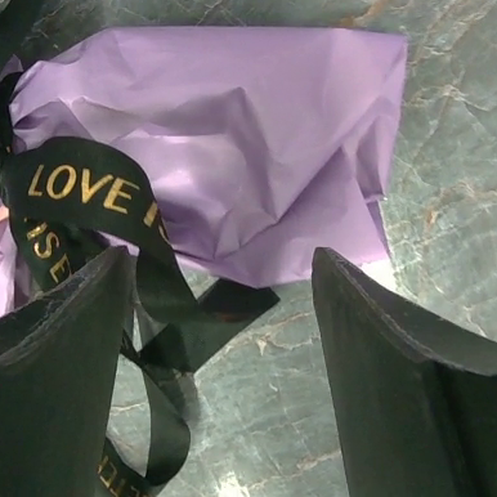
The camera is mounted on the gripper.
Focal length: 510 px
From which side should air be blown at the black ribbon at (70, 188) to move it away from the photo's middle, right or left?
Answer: Right
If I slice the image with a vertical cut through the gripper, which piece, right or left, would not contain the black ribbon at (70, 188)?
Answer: Right
